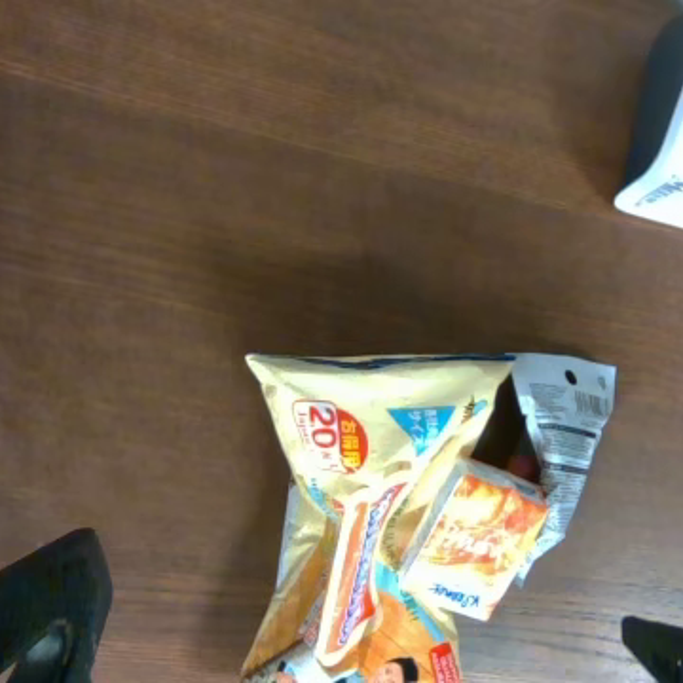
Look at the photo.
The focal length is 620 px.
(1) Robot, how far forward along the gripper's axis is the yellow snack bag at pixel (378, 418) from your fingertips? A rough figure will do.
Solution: Only counting the approach direction, the yellow snack bag at pixel (378, 418) is forward of the fingertip plane by 7in.
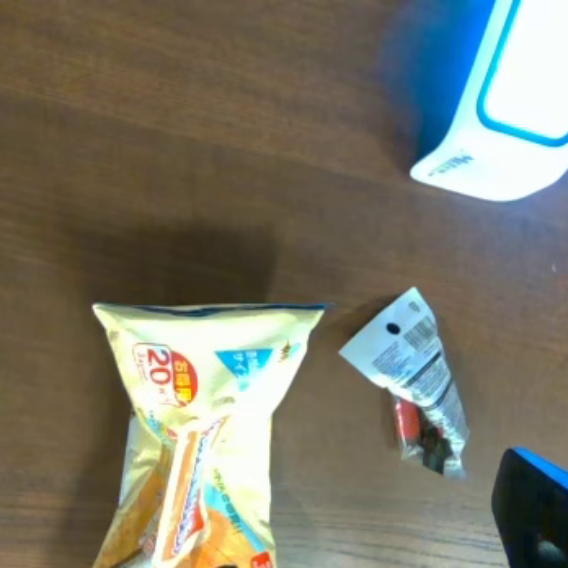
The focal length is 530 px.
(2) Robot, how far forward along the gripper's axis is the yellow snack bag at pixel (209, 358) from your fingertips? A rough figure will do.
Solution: Only counting the approach direction, the yellow snack bag at pixel (209, 358) is forward of the fingertip plane by 7in.
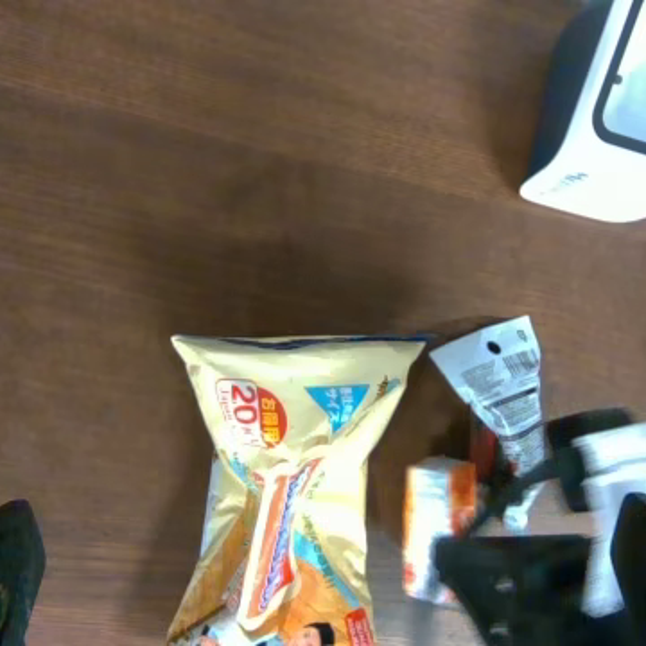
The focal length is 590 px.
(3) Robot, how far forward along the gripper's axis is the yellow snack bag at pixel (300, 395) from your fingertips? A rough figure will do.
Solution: Only counting the approach direction, the yellow snack bag at pixel (300, 395) is forward of the fingertip plane by 7in.
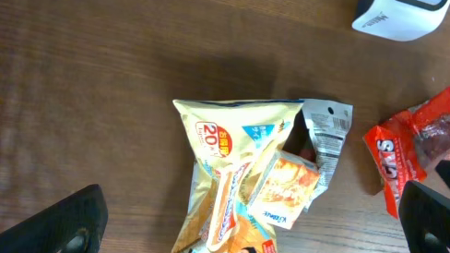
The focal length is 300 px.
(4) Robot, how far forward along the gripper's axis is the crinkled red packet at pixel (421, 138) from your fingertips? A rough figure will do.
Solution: Only counting the approach direction, the crinkled red packet at pixel (421, 138) is forward of the fingertip plane by 9in.
